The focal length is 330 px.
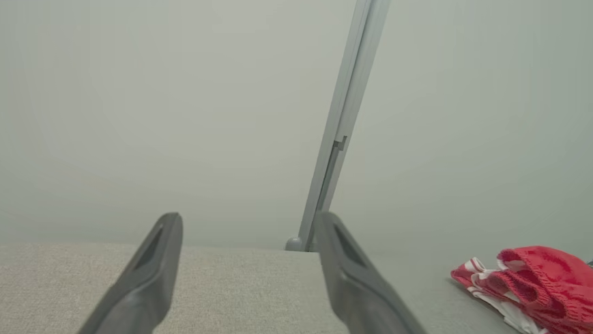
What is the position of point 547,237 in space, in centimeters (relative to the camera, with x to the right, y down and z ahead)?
(76.5, 21.7, 107.6)

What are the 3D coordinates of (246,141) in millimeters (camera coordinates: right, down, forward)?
(-109, -55, 715)

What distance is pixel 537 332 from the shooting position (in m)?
0.405

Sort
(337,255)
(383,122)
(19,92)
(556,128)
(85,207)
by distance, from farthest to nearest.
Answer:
(556,128)
(383,122)
(85,207)
(19,92)
(337,255)

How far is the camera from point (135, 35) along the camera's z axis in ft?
1.933

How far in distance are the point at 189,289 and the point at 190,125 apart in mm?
394

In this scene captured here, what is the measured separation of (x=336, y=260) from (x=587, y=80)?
1.118m

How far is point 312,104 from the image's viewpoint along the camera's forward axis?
73.5cm

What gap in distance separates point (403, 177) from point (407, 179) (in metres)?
0.013

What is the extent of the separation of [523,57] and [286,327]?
84.0 centimetres

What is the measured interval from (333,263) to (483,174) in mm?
968

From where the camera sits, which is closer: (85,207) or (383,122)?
(85,207)

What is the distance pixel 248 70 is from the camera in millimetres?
671

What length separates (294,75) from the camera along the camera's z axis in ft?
2.305

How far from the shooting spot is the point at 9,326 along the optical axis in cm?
25.5

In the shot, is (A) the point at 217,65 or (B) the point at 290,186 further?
(B) the point at 290,186

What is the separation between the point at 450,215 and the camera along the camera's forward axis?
3.106 feet

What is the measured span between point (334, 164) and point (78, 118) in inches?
21.65

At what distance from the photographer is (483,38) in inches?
31.29

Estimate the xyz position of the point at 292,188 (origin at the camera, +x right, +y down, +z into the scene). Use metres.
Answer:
(-0.011, 0.050, 0.786)

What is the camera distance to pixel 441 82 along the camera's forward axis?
80.5 centimetres

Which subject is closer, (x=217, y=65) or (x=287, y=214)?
(x=217, y=65)

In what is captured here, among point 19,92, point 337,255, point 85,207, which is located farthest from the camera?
point 85,207
